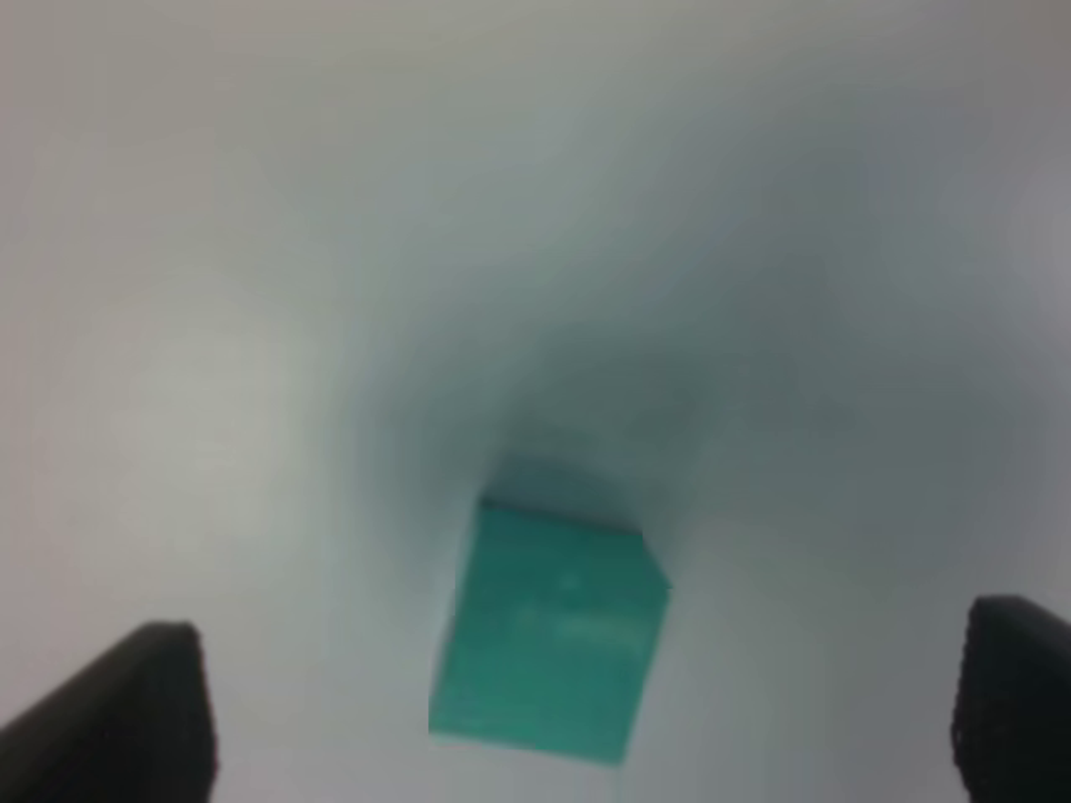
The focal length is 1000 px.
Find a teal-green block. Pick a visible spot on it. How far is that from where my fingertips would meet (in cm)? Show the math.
Where the fingertips would meet: at (571, 666), depth ≈ 12.0 cm
Teal-green block: at (553, 643), depth ≈ 20.2 cm
Forward = object depth - fingertip depth = 20.2 - 12.0 = 8.2 cm
Right of the fingertips ≈ 0.0 cm
Down from the fingertips ≈ 1.7 cm
Distance = √(forward² + right² + down²) = √(8.2² + 0.0² + 1.7²) = 8.4 cm
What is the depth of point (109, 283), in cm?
22.5
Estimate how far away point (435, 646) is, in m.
0.242
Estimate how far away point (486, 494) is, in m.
0.238
